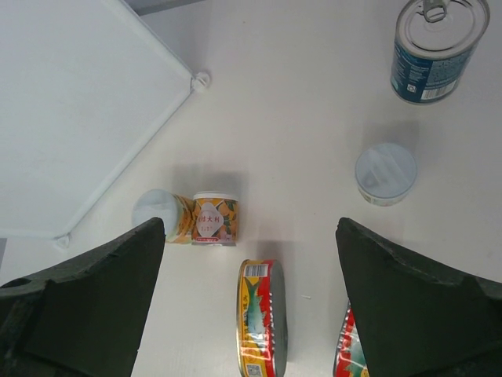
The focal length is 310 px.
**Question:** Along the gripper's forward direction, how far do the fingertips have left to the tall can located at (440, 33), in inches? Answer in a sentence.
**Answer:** Along where the gripper points, the separation between its tips and the tall can located at (440, 33) is 9.7 in.

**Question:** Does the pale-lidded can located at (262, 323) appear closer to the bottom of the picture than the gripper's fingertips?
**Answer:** Yes.

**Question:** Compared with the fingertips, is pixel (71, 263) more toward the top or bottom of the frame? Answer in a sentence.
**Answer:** Pixel (71, 263) is nearer the bottom of the frame than the fingertips.

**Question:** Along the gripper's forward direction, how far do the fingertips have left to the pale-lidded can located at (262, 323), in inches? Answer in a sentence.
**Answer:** Along where the gripper points, the separation between its tips and the pale-lidded can located at (262, 323) is 0.8 in.

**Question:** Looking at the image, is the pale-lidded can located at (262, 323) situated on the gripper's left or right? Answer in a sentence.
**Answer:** With the gripper as reference, the pale-lidded can located at (262, 323) sits to the right.

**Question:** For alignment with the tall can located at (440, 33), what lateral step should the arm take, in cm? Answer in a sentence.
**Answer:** The left/right displacement of the tall can located at (440, 33) relative to the tool tip is 20.1 cm right.

